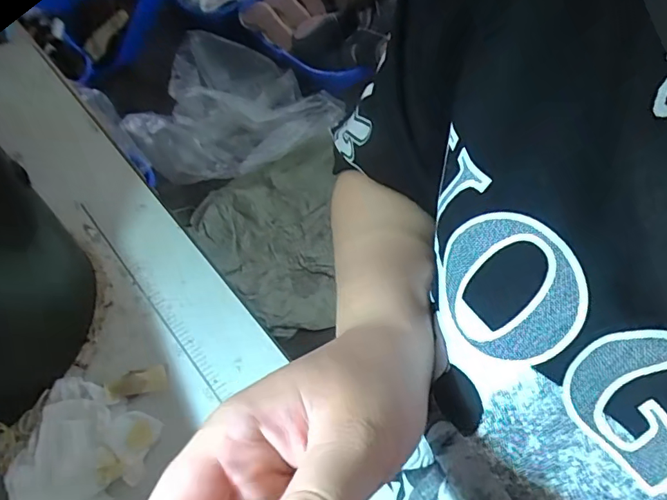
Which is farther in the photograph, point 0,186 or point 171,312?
point 171,312

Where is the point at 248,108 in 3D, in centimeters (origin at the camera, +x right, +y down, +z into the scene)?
(-24.8, -41.4, 146.8)

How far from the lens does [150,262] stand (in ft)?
1.534

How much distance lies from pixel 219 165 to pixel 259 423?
1287mm

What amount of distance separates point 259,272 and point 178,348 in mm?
870

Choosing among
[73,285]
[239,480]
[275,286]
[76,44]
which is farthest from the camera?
[76,44]

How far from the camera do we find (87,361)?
0.416 meters

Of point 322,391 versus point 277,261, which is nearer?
point 322,391

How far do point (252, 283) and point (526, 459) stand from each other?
1115 mm

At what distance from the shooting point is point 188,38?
1.427m

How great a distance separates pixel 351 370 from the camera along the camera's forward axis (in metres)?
0.182

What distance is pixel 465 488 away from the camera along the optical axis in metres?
0.272

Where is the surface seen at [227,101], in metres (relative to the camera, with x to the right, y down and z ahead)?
(-0.305, -0.428, 1.445)

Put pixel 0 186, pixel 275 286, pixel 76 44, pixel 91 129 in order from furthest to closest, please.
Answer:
pixel 76 44
pixel 275 286
pixel 91 129
pixel 0 186

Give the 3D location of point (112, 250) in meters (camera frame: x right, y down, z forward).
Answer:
(-0.209, 0.001, 0.474)

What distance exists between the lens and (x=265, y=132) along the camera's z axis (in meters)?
1.451

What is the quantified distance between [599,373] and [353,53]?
133.2cm

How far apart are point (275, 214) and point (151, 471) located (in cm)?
104.2

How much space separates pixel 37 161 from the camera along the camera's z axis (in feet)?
1.708

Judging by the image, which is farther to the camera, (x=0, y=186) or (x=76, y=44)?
(x=76, y=44)

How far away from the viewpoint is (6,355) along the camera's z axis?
1.299 feet

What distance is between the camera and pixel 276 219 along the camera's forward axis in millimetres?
1376
